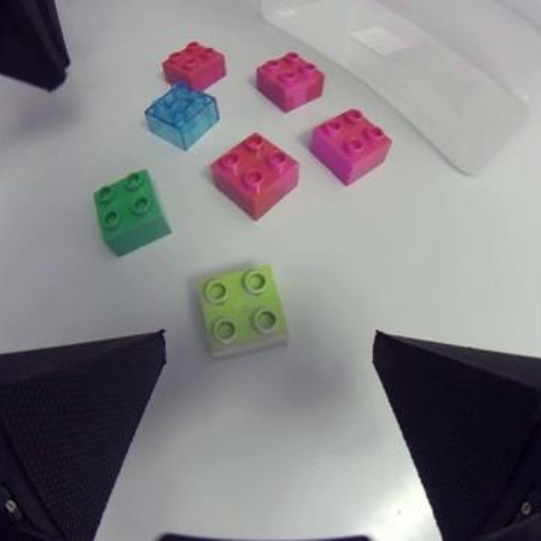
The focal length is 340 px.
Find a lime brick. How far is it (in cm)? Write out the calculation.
Location: (244, 310)
Edges: (232, 271), (251, 348)
Apparent size = sqrt((251 - 232)**2 + (348 - 271)**2) = 79 px
True size ~ 3.3 cm
Depth = focal length * true size / apparent size = 340 * 3.3 / 79 = 14.2 cm
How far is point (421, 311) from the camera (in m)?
0.153
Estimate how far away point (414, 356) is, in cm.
7.9
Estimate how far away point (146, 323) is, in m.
0.151
